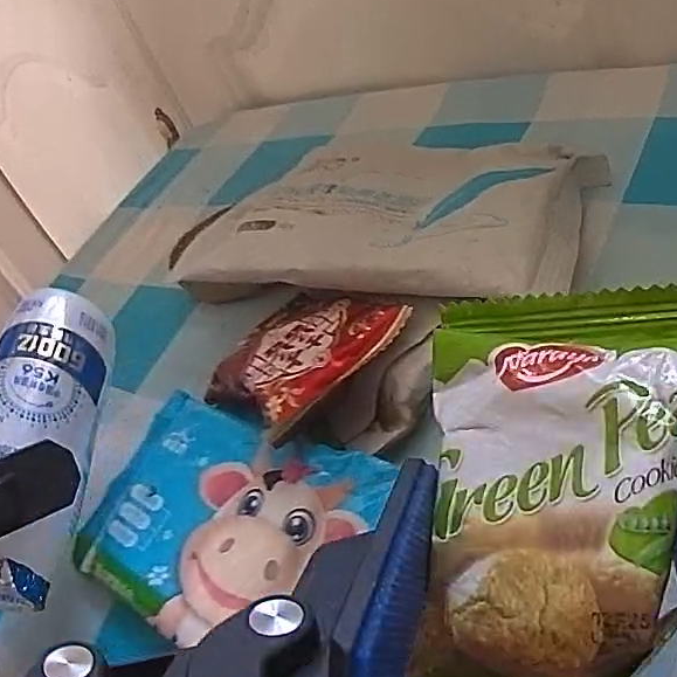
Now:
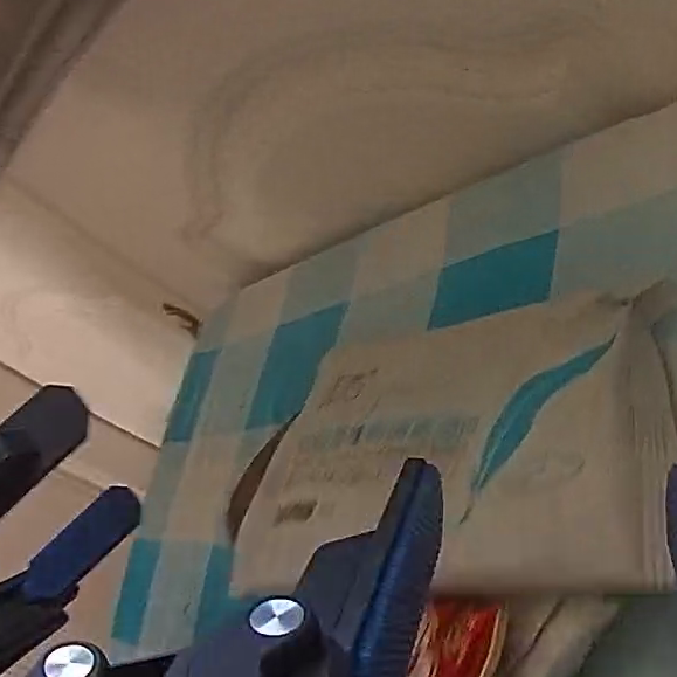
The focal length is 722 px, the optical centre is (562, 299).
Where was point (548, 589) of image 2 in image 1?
[449, 297]
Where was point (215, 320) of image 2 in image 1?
[199, 133]
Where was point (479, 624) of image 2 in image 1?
[384, 317]
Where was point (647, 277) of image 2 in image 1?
[588, 163]
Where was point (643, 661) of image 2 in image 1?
hidden
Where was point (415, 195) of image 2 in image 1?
[421, 77]
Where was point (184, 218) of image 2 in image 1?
[218, 30]
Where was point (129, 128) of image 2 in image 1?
out of view
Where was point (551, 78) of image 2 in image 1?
[568, 17]
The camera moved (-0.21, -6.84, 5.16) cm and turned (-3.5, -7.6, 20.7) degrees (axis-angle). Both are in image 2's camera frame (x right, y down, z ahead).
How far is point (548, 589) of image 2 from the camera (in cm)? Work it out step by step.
Same point in image 1: (449, 297)
Lens distortion: too large to triangulate
Depth ≈ 14.2 cm
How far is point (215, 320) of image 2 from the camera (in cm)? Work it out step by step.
Same point in image 1: (199, 133)
Lens distortion: too large to triangulate
Depth ≈ 38.8 cm
